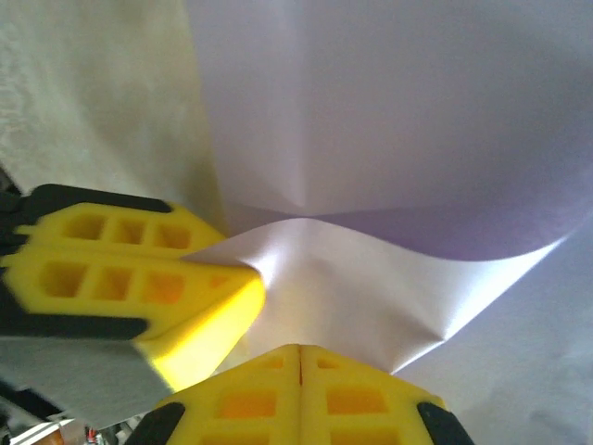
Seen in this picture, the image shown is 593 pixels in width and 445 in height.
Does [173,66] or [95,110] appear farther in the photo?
[95,110]

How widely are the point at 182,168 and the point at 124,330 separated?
0.067 m

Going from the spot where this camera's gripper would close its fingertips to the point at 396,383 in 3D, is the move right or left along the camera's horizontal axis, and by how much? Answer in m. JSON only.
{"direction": "right", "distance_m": 0.019}

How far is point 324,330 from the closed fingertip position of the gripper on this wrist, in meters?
0.014

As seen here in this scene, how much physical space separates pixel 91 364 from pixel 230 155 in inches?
2.64

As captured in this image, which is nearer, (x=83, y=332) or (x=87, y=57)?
(x=83, y=332)

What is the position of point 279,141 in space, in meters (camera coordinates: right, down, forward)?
(-0.005, -0.022, 0.096)

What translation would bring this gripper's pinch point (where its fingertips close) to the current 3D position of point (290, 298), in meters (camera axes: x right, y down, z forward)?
(-0.002, -0.013, 0.017)

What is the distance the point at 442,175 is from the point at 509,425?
5.3 cm

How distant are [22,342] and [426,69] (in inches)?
3.87

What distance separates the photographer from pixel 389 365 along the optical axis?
0.090 metres

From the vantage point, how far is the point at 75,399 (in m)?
0.096

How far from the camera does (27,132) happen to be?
0.267m

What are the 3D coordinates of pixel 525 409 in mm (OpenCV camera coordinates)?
(45, 36, 71)

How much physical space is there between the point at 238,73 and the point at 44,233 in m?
0.067

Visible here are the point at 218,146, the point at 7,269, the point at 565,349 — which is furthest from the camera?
the point at 218,146

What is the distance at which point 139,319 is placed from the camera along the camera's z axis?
0.284 ft

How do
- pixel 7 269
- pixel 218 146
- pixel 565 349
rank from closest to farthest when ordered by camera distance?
1. pixel 565 349
2. pixel 7 269
3. pixel 218 146

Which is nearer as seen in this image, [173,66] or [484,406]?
[484,406]

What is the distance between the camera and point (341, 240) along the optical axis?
0.295ft

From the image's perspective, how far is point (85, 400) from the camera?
97mm

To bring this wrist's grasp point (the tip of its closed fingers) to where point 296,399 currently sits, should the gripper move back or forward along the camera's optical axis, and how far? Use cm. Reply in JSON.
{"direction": "back", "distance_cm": 2.8}

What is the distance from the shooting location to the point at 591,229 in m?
0.056

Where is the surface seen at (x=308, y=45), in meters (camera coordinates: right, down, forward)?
(0.003, -0.041, 0.082)

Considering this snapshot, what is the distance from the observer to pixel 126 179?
16.9cm

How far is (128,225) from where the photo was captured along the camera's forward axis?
4.29 inches

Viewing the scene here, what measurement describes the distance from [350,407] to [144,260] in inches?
2.53
